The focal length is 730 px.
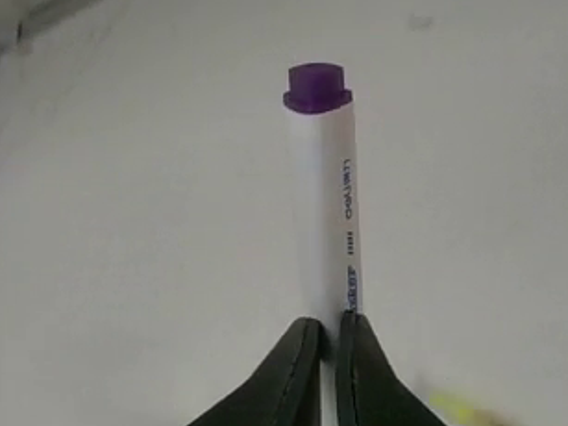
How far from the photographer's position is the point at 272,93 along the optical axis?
1.583 feet

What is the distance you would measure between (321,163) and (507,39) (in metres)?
0.271

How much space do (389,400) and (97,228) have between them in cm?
53.8

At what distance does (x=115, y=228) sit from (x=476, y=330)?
1.083ft

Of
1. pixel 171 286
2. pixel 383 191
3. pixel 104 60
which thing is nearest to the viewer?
pixel 383 191

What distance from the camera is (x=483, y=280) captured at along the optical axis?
1.167 ft

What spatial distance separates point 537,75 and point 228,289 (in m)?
0.241

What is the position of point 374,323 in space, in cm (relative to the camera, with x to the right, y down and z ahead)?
(5.0, 6.1, 39.9)

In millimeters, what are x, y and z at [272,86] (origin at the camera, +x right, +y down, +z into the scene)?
(-6, -82, 483)

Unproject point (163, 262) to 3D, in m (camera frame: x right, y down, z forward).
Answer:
(-0.086, 0.036, 0.540)

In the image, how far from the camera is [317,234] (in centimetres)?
13.3

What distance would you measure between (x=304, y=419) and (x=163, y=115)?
493 mm

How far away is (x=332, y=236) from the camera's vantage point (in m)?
0.133

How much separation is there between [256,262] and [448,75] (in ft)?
0.561

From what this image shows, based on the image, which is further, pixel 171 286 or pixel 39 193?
pixel 39 193

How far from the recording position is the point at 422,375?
373mm

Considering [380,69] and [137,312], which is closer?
[380,69]

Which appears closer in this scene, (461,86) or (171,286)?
(461,86)

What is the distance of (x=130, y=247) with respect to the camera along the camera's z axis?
0.573 metres

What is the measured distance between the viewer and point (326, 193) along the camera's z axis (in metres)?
0.131

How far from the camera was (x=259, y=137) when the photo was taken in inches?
19.10

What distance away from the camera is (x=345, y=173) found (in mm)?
131

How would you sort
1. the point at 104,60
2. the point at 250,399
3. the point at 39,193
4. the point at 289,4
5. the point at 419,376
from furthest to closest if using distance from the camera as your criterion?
1. the point at 39,193
2. the point at 104,60
3. the point at 289,4
4. the point at 419,376
5. the point at 250,399
